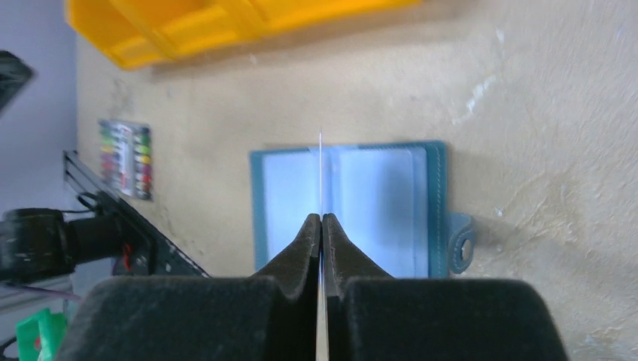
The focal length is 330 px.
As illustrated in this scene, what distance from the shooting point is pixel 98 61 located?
49.8 cm

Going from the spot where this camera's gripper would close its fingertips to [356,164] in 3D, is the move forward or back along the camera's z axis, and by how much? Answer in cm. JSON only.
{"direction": "forward", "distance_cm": 6.8}

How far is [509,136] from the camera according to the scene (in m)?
0.164

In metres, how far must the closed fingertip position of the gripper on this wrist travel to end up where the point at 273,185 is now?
0.120

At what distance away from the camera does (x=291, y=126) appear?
25.7 cm

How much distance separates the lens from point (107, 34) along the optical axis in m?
0.351

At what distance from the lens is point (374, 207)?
8.38 inches

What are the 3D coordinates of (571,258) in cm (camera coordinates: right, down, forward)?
(11.6, 3.4, 15.3)

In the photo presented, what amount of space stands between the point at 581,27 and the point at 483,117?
0.175ft

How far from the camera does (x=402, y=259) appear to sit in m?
0.204

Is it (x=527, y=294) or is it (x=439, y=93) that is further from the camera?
(x=439, y=93)

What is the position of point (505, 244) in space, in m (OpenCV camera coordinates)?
(0.095, 0.030, 0.170)

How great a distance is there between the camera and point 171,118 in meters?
0.376

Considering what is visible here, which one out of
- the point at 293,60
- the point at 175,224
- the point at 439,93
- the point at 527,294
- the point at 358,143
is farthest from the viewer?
the point at 175,224

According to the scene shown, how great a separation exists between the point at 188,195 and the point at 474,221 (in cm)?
30.2

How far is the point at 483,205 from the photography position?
175mm

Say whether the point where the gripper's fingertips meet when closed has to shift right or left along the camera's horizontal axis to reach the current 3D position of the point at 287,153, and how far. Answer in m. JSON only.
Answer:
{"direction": "left", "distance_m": 0.027}

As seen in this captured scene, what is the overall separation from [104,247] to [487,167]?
48.2 centimetres

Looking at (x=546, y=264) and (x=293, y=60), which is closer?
(x=546, y=264)

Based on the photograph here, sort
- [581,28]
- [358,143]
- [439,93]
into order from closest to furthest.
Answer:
[581,28] < [439,93] < [358,143]

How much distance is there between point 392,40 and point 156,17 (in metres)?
0.209

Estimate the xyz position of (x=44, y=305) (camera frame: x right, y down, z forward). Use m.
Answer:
(-0.625, 0.267, 0.720)

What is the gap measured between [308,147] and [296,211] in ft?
0.163

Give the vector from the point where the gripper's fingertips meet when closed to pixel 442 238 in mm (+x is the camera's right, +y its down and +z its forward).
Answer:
(68, 14, 35)

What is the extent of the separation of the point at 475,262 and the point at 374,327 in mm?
172

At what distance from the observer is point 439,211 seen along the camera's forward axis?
184 mm

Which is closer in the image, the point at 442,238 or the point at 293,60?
the point at 442,238
